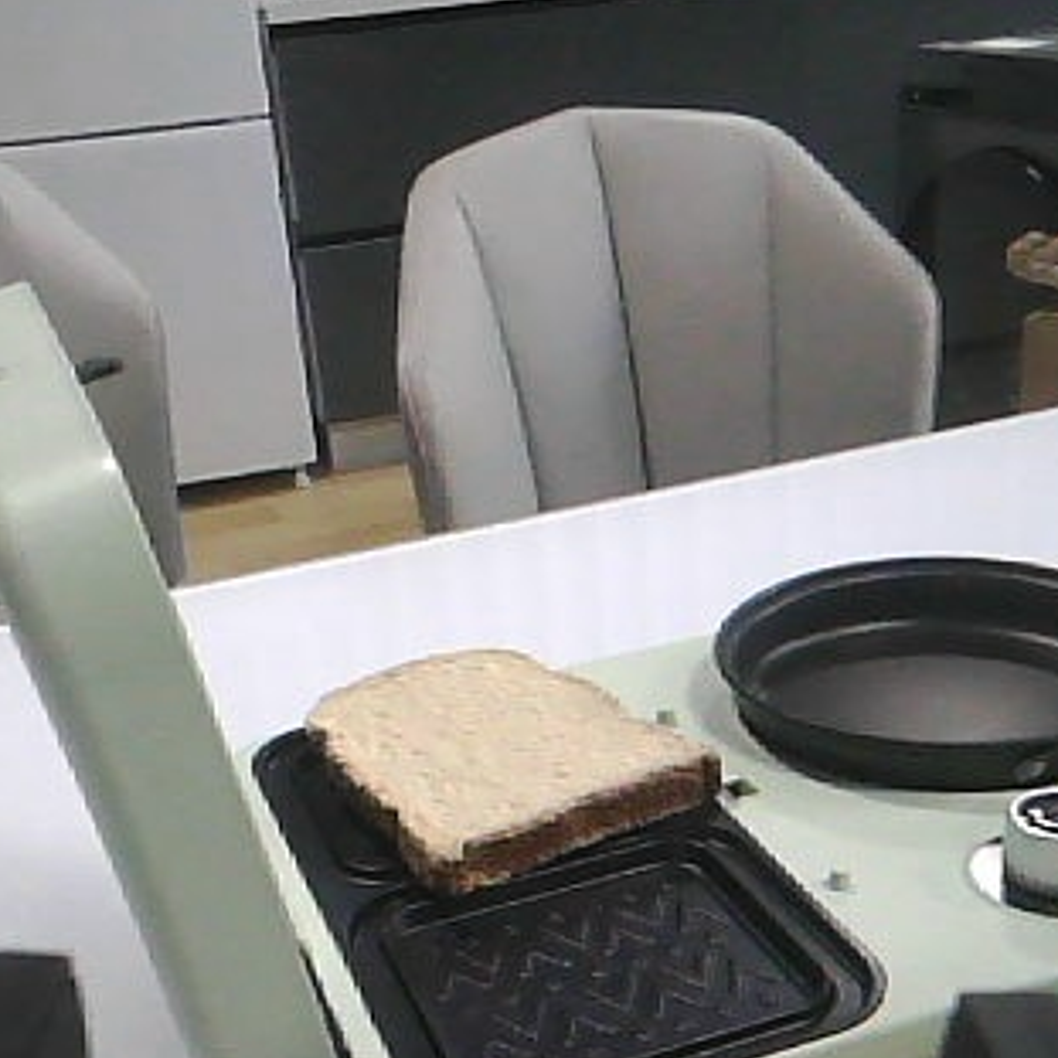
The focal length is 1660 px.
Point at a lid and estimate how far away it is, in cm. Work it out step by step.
Location: (59, 532)
Endpoints: (57, 726), (196, 670)
Span in pixels = √((196 - 57)² + (726 - 670)²) = 150 px
Actual span ≈ 3.0 cm
Depth = focal length × actual span / span in pixels = 1660 × 3.0 / 150 = 33.2 cm
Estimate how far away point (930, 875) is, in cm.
50.3
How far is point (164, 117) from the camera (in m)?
3.120
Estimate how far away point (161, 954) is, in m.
0.363
